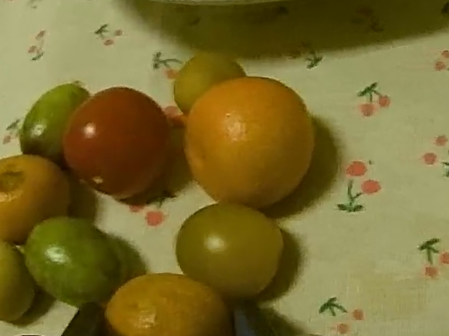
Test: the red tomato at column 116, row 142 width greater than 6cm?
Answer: no
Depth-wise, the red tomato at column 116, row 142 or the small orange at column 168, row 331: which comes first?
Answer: the small orange
